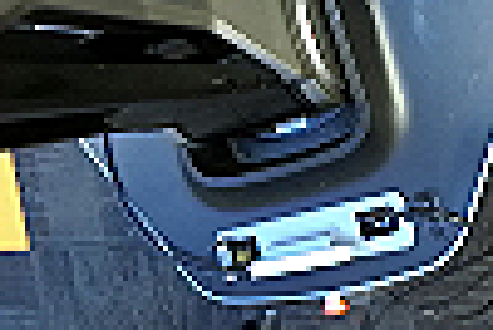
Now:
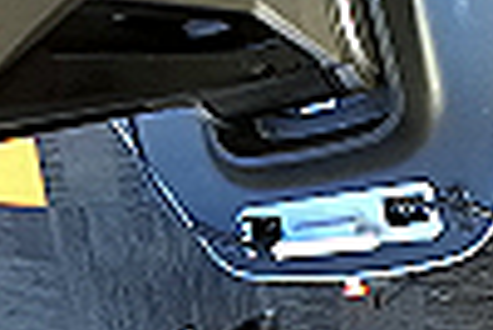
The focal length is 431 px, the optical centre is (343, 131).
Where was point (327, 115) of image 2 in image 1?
[299, 136]
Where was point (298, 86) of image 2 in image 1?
[264, 103]
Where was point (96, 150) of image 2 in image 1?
[78, 189]
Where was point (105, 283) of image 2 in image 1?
[90, 327]
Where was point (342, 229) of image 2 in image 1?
[317, 243]
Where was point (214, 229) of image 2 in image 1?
[190, 253]
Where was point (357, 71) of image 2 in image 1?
[322, 87]
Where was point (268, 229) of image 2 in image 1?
[245, 251]
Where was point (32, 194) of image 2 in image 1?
[13, 238]
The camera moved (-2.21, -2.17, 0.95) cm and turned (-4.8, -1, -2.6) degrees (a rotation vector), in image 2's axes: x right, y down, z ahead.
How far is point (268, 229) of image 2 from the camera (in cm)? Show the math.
Same point in image 1: (245, 251)
Lens distortion: small
Corrected for the turn = (245, 251) rotated by (4.8, 1, 2.6) degrees = (250, 208)
Disparity in y = 208 - 229 = -21 px
Pixels from centre = 208 - 131 = 77 px
Depth = (focal length · move down - pixels from centre · move ahead) / disparity = (431 · (-2.17) - 77 · 0.95) / (-21) = (-935.27 - 73.15) / (-21) = -1008.42 / (-21) = 48.0 cm
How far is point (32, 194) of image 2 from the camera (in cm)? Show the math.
Same point in image 1: (13, 238)
Lens distortion: small
Corrected for the turn = (13, 238) rotated by (4.8, 1, 2.6) degrees = (26, 185)
Disparity in y = 185 - 194 = -9 px, too small to triangulate
Estimated depth ≈ 107.8 cm
